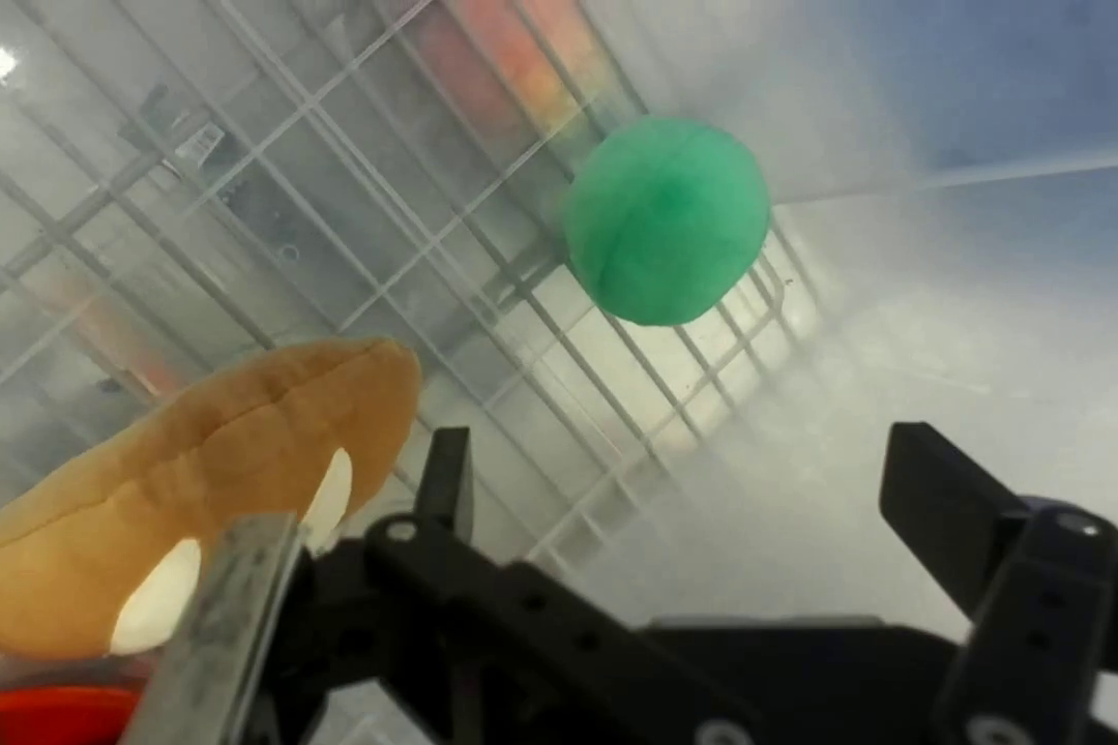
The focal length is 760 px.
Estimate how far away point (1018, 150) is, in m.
0.19
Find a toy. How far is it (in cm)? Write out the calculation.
Position in the image: (669, 221)
Opposite edges: (591, 297), (735, 139)
Size in pixels = √((735 − 591)² + (297 − 139)²) = 214 px
Physical size ≈ 6.6 cm
Depth = focal length × physical size ÷ size in pixels = 760 × 6.6 ÷ 214 = 23.4 cm
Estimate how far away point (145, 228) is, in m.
0.24
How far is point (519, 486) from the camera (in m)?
0.31
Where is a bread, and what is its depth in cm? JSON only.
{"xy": [195, 496], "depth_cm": 21.5}
